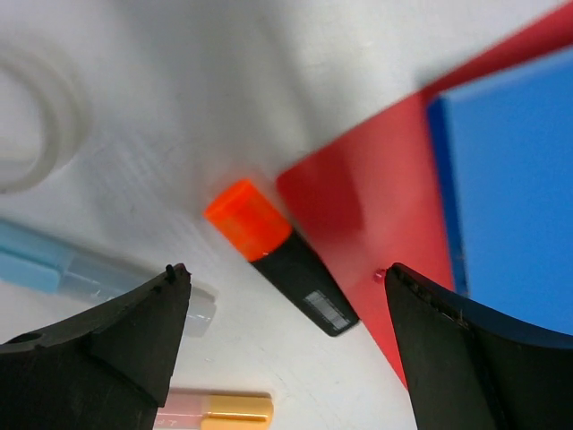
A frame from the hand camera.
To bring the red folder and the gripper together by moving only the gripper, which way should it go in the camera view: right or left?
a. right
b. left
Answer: a
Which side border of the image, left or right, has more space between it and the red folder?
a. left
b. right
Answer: a
